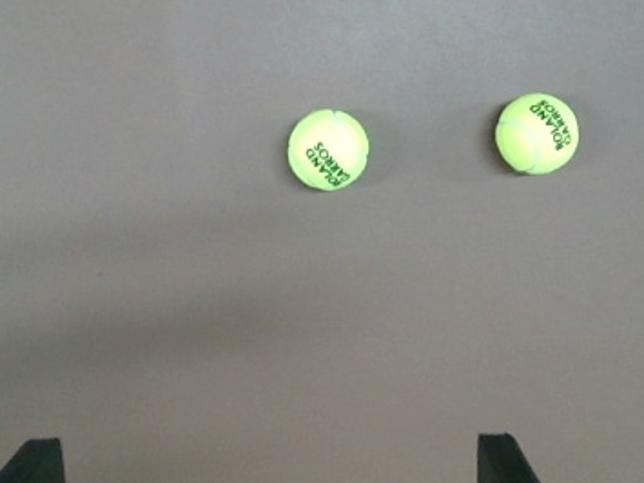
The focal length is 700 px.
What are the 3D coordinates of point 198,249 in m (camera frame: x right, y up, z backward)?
(-0.114, -0.007, -0.650)

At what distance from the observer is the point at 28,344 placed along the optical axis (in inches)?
26.23

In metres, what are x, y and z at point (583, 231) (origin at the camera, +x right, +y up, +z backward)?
(0.242, 0.010, -0.651)

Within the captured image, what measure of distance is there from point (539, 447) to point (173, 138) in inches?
17.98

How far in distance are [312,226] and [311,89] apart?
124 millimetres

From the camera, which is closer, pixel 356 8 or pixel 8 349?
pixel 356 8

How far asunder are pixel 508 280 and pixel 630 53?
23.2 centimetres

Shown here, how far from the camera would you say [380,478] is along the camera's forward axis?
69.9cm

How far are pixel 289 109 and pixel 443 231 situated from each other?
18.0 cm

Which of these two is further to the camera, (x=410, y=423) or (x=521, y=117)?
(x=410, y=423)

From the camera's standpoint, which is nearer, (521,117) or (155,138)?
(521,117)

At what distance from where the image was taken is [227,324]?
2.183 ft

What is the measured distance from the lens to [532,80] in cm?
62.1

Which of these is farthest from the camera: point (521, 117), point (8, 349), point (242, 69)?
point (8, 349)

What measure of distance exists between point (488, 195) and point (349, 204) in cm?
12.8

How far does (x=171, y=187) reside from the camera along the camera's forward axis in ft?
2.09

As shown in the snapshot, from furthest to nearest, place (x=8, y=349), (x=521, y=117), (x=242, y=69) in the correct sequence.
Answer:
1. (x=8, y=349)
2. (x=242, y=69)
3. (x=521, y=117)

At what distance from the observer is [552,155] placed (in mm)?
576

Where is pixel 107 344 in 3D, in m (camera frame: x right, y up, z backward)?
(-0.202, -0.096, -0.668)

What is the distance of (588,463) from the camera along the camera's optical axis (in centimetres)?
69.9

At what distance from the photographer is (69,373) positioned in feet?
2.21

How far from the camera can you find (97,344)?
667mm

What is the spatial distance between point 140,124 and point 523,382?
43.2cm
